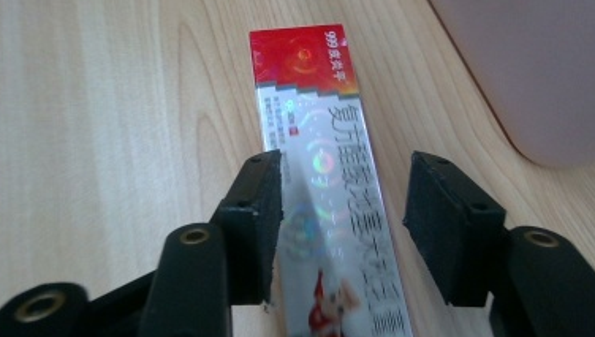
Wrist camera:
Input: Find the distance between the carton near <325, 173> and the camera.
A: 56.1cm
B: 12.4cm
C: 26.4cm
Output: B
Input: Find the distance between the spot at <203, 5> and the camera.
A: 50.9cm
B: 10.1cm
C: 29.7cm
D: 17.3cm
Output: D
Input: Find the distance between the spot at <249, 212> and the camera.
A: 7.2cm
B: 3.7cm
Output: A
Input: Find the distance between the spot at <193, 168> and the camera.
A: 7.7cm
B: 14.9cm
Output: B
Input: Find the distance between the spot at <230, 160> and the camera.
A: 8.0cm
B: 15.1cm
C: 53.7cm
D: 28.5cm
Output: B
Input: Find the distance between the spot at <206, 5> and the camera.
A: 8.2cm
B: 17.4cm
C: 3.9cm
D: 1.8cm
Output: B
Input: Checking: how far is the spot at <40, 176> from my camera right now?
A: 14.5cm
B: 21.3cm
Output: A
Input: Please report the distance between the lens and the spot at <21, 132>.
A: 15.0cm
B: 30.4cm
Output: A
